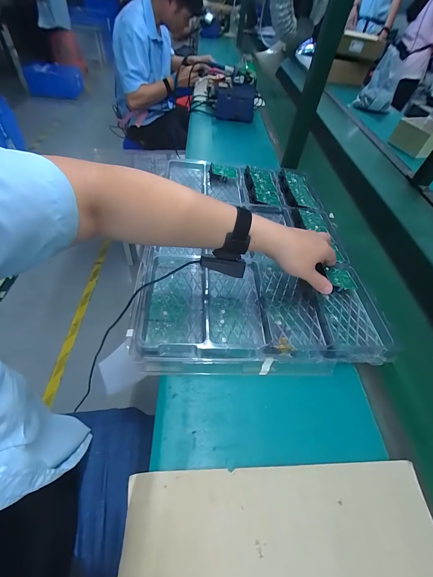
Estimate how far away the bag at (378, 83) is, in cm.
118.5
